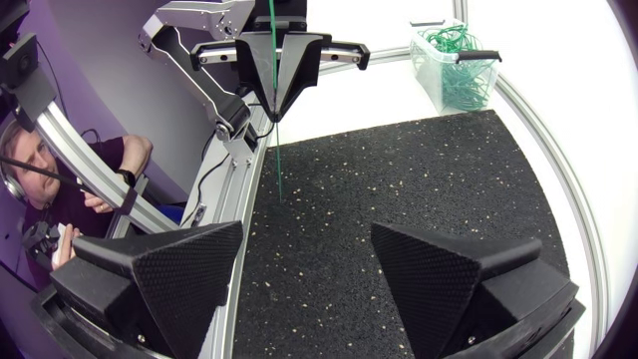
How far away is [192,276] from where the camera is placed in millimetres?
58

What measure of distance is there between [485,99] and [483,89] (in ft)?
0.105

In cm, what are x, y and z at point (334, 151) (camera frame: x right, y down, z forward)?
(5.3, -3.7, 48.3)

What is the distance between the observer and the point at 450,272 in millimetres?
48

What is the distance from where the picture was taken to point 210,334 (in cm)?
27.5

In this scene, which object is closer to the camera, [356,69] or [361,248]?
[361,248]

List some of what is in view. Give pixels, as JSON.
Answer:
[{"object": "transparent bin", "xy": [438, 75]}]

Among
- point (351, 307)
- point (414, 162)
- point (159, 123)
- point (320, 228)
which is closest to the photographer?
point (351, 307)

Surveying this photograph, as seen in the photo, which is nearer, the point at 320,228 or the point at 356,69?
the point at 320,228

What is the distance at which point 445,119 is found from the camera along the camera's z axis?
44.3cm

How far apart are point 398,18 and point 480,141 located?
1.672 ft

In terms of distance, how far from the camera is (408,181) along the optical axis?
1.244ft

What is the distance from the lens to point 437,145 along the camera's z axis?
40.8 centimetres

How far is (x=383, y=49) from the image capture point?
0.694 m

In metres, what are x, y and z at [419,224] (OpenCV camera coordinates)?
(0.175, 0.090, 0.324)

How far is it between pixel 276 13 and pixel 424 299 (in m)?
0.224

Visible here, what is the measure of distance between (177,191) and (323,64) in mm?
1429

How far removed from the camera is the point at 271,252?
375mm
